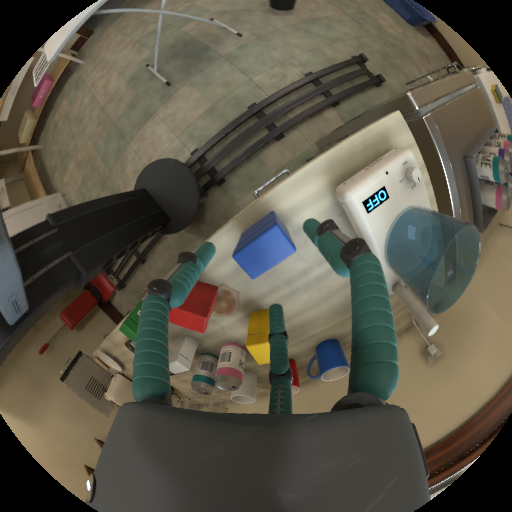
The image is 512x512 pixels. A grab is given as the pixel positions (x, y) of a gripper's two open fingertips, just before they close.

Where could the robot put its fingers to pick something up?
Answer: [[249, 219], [278, 266]]

